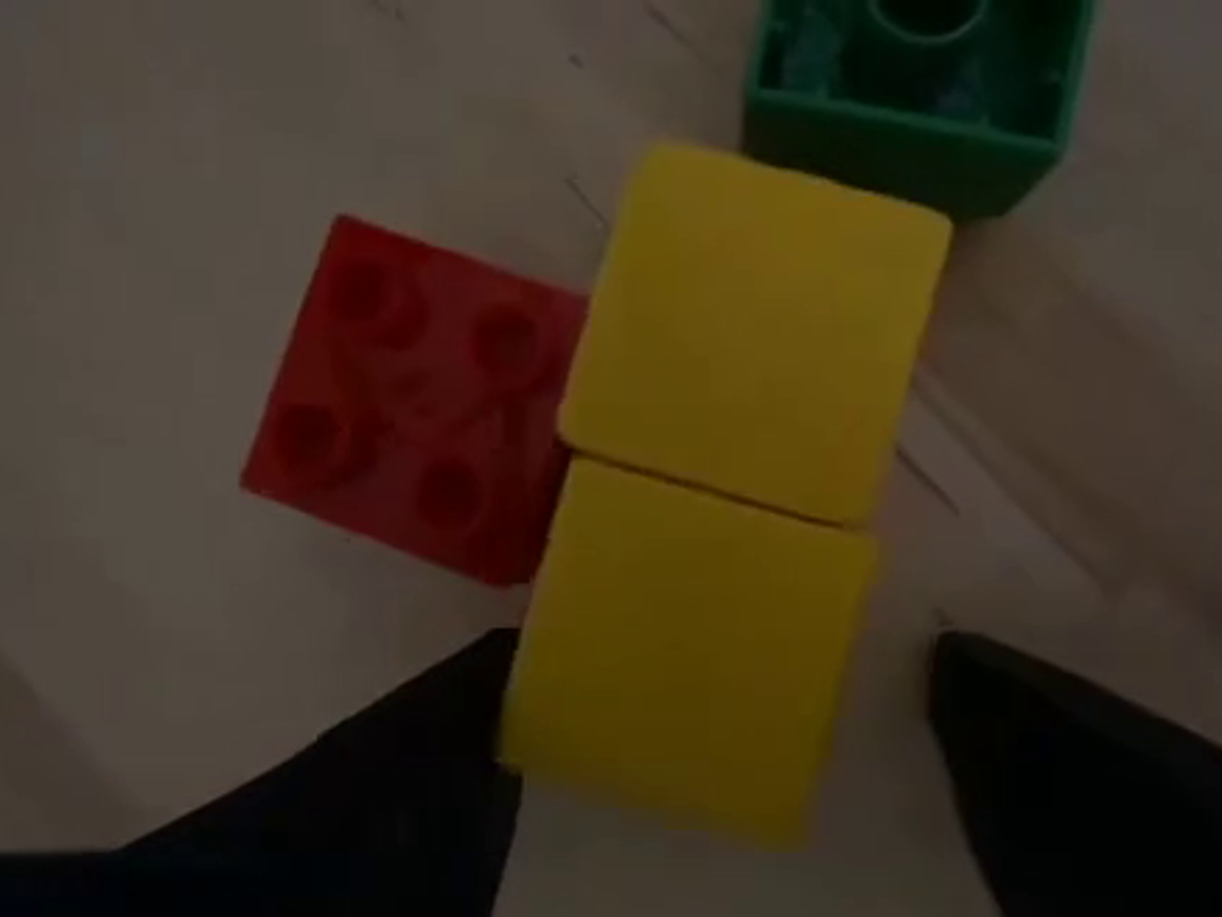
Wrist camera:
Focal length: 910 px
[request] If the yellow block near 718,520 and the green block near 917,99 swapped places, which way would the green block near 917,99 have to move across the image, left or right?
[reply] Left
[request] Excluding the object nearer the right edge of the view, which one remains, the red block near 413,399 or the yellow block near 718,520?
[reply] The red block
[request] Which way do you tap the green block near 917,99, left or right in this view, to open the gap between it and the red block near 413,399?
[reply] Right
